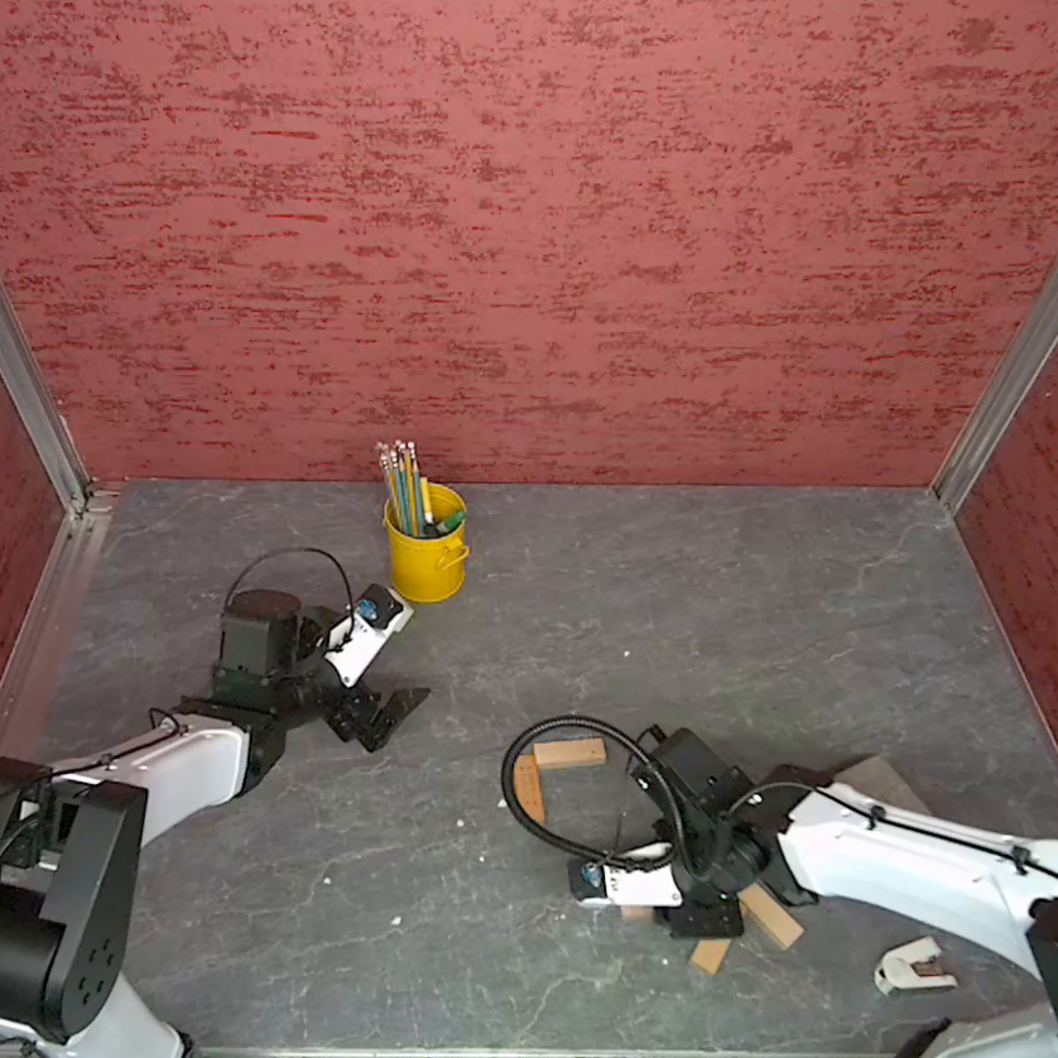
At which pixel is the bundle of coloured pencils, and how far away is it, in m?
(409, 491), 1.044 m
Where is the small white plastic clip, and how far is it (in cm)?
(915, 965), 83.2 cm
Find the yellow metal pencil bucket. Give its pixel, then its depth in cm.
(427, 572), 107.7 cm
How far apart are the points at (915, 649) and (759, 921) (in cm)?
41.0
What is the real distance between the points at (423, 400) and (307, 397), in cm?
14.6
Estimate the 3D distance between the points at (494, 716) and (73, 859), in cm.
58.9
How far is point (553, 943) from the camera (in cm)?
86.4
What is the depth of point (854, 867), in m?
0.58
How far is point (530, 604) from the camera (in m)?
1.12
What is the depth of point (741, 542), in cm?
118.7
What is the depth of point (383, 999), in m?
0.83
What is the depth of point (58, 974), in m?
0.46
